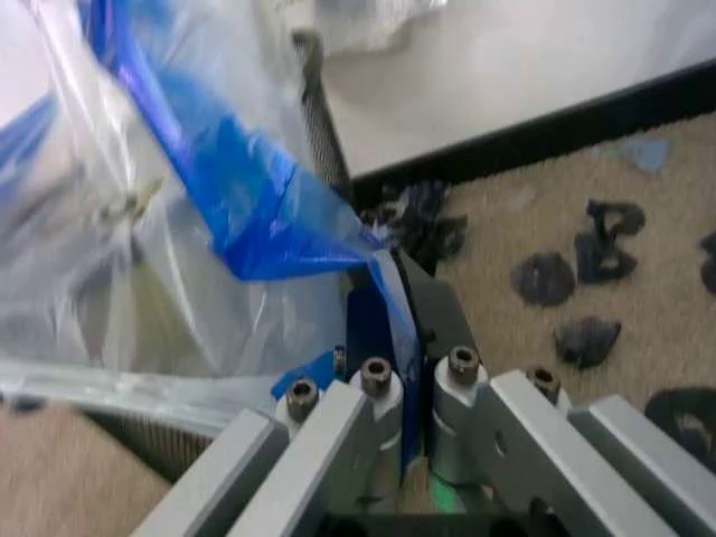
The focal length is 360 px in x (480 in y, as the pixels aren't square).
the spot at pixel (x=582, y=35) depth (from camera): 42.7 cm
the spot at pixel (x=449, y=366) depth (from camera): 8.5 cm
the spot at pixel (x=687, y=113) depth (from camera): 43.9 cm
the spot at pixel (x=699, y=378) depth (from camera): 28.1 cm
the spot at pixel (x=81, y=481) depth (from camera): 51.2 cm
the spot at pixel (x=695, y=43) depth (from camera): 40.9 cm
